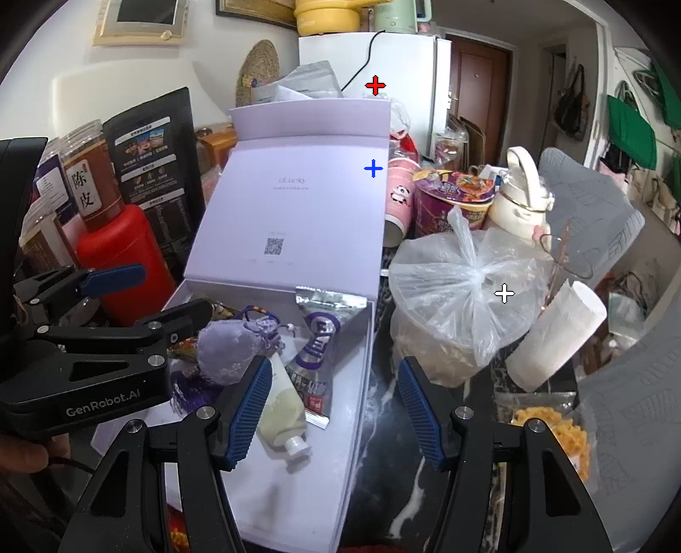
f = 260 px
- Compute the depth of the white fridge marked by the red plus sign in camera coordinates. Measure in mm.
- about 651 millimeters
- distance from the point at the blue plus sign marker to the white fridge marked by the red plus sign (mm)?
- about 638 millimeters
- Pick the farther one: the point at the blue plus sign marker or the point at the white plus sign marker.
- the point at the blue plus sign marker
